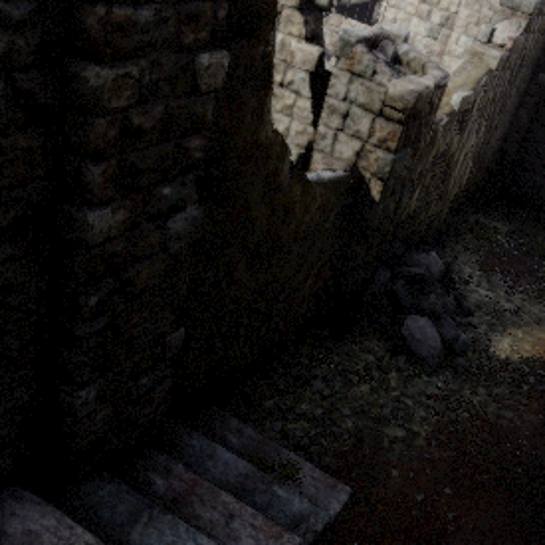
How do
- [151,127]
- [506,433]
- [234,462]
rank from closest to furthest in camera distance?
[151,127] < [234,462] < [506,433]

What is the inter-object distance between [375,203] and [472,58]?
591 centimetres

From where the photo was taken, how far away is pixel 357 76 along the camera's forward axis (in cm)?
923

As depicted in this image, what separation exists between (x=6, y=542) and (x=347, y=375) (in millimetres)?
5612

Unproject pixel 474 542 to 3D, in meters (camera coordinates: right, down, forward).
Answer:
(2.59, 3.42, 7.71)

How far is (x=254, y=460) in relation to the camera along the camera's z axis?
8.04 m

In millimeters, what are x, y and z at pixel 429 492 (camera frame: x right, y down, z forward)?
(2139, 2964, 8282)

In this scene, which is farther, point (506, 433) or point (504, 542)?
point (506, 433)

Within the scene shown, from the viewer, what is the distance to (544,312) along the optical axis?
13.2m

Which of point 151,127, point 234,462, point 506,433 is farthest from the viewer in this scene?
point 506,433

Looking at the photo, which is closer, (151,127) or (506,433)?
(151,127)

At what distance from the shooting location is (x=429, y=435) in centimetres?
928

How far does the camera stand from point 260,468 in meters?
7.95

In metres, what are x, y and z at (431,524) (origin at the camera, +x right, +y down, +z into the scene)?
(2.06, 3.22, 7.86)

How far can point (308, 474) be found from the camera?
8.07 m

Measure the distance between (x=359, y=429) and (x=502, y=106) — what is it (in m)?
10.2

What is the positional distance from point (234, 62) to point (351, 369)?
583 cm

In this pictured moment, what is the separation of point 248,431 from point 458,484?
3004mm

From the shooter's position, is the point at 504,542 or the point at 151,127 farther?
the point at 504,542

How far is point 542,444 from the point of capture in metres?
9.47

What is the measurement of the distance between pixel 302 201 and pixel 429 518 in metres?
4.42

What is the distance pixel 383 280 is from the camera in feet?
38.1

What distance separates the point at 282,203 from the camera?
7890 millimetres
